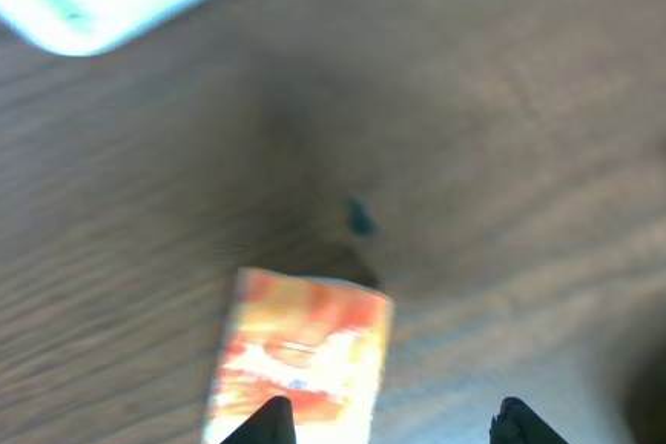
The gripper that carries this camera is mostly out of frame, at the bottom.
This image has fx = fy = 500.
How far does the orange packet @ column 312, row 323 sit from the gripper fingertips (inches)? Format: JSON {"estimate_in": 3.1}
